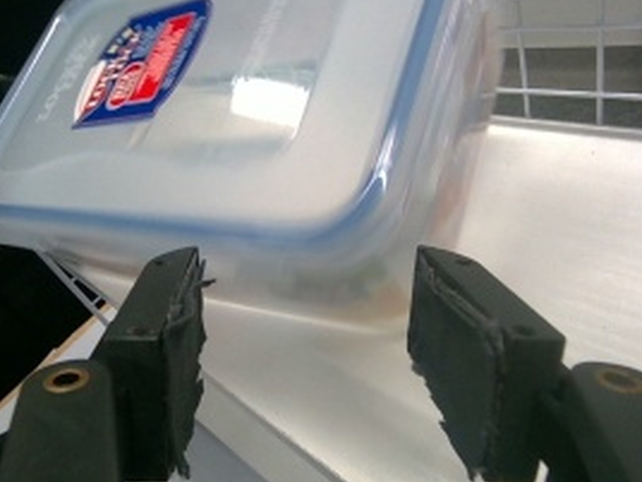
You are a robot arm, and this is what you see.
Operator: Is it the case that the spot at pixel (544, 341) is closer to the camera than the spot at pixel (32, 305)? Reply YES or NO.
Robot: YES
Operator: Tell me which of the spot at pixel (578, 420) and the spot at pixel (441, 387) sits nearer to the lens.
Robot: The spot at pixel (578, 420) is in front.
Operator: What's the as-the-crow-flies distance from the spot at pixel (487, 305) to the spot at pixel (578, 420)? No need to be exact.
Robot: Best guess: 2 centimeters.
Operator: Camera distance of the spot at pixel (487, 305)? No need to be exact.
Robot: 8 centimeters or so.
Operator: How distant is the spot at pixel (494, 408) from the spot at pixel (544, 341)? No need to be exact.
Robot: ~1 centimeter
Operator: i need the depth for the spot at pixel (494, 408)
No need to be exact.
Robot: The depth is 7 centimeters.
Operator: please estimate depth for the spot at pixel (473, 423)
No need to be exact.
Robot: The spot at pixel (473, 423) sits about 8 centimeters away.
